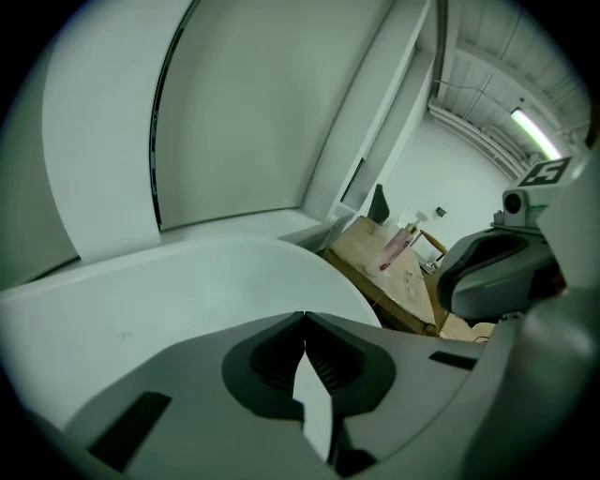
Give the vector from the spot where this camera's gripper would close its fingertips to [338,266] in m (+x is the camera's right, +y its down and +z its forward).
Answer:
(0.122, 0.032, 0.366)

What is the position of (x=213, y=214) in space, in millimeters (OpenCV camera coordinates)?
(-368, -117, 531)

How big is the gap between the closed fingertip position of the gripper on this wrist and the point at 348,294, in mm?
318

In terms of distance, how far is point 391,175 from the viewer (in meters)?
2.043

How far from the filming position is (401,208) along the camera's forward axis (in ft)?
8.043

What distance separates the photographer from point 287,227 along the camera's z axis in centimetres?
74.0

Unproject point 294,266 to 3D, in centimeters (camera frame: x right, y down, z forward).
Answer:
(-2.0, 7.7, 43.6)

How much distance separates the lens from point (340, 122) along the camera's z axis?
648 mm

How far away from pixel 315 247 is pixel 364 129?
86.8cm

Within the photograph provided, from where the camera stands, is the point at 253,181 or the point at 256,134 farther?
the point at 253,181

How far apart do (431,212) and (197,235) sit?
3427 millimetres

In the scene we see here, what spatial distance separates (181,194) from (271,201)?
43.9 centimetres

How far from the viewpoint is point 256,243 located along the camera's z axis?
0.424 m

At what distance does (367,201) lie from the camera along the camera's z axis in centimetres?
159.9

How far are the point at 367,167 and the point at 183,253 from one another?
1745 mm

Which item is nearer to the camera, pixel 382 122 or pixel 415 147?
pixel 382 122

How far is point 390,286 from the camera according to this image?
46.2cm

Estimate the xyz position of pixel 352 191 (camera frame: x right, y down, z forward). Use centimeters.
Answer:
(61.6, -60.4, 158.6)

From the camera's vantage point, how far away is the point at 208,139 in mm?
343

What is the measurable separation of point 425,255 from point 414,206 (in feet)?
3.208

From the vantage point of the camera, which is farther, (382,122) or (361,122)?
(382,122)

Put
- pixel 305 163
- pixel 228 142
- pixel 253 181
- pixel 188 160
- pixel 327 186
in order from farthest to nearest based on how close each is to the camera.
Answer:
pixel 327 186
pixel 305 163
pixel 253 181
pixel 228 142
pixel 188 160

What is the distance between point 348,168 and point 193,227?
32.45 inches

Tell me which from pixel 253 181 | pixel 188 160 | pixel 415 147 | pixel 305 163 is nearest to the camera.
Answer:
pixel 188 160

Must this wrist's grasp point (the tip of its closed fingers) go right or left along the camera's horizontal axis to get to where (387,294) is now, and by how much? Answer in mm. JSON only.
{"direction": "right", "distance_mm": 279}

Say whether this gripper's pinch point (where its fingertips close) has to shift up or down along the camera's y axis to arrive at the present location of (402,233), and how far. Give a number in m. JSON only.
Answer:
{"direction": "up", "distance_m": 0.079}

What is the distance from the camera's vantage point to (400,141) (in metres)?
1.233
